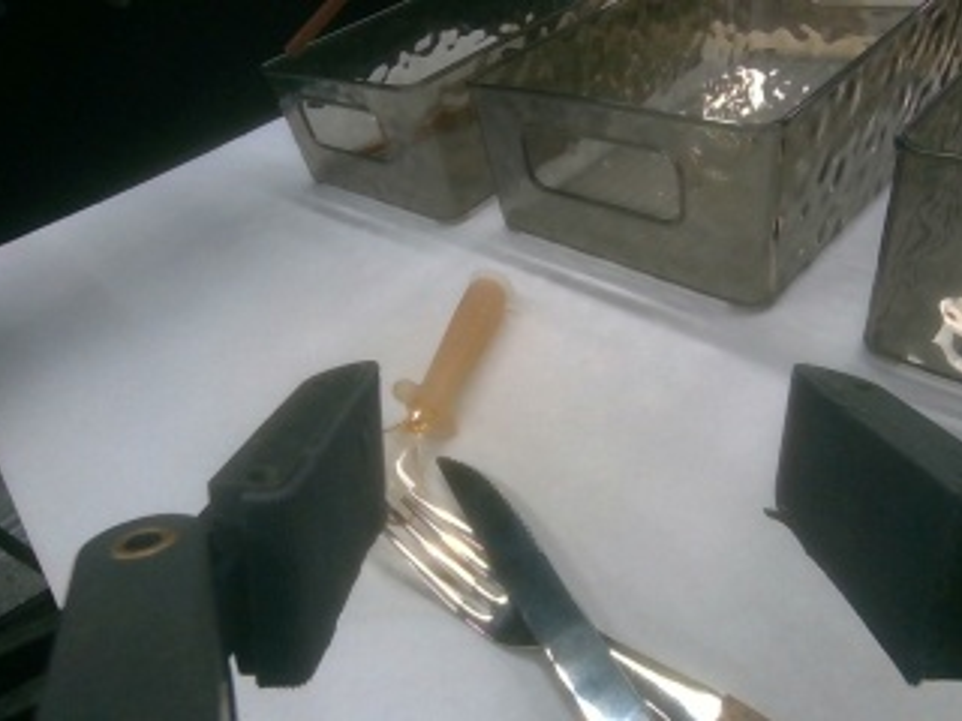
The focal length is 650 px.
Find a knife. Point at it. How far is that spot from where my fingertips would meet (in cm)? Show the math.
Where the fingertips would meet: pixel (573, 411), depth: about 11.2 cm
Knife: pixel (578, 653), depth: about 17.1 cm
Ahead = object depth - fingertip depth = 17.1 - 11.2 = 5.9 cm
Right of the fingertips: about 0.6 cm
Down from the fingertips: about 6.8 cm
Total distance = sqrt(ahead^2 + right^2 + down^2) = sqrt(5.9^2 + 0.6^2 + 6.8^2) = 9.0 cm
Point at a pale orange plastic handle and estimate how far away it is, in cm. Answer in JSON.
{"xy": [428, 398], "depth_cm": 25.1}
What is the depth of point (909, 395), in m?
0.213
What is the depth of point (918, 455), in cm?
7.3
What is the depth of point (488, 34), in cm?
51.2
